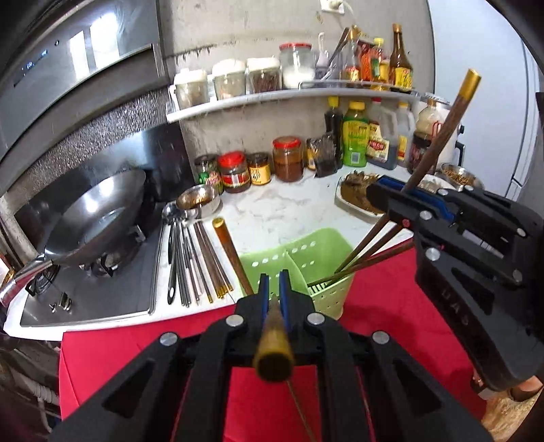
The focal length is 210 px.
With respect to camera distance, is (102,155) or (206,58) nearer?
(206,58)

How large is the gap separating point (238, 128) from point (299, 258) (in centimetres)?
46.8

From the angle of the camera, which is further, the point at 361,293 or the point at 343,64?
the point at 343,64

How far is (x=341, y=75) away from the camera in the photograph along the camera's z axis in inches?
17.79

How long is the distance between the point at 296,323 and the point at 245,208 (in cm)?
50.8

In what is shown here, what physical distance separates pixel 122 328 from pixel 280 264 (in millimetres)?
349

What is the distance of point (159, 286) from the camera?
15.42 inches

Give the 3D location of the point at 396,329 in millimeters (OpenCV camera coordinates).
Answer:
(207, 166, 272)

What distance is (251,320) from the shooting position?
8.3 cm

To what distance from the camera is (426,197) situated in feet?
0.331

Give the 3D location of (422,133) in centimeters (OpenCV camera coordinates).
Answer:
(51.9, -32.8, 52.6)

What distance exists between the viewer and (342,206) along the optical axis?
53.3 centimetres

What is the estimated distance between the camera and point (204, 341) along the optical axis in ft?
0.213

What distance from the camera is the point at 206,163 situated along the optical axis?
0.555 m

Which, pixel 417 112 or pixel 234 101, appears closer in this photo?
pixel 234 101

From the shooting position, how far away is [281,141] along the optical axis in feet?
1.938

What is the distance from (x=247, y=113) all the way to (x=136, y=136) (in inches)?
13.54

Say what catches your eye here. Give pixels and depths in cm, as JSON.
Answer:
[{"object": "red cloth", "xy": [113, 354], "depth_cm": 26.3}, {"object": "gold-capped brown wooden chopstick", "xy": [274, 343], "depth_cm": 6.3}, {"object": "white marble table", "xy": [272, 210], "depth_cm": 55.2}, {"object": "steel wok", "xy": [98, 218], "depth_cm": 48.3}]
